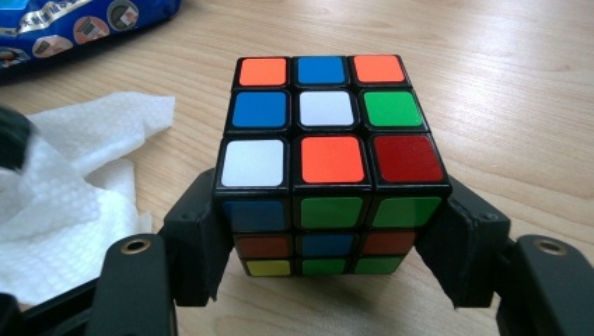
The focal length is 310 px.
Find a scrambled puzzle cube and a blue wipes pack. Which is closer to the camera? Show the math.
Scrambled puzzle cube: pixel (332, 188), depth ≈ 6.4 cm
Blue wipes pack: pixel (46, 27), depth ≈ 17.3 cm
Compare the depths: 6.4 < 17.3
Answer: scrambled puzzle cube
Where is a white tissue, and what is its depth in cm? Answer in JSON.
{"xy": [66, 213], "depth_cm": 11.8}
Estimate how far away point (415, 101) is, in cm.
7.9
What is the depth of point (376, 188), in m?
0.064
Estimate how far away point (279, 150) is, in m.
0.070
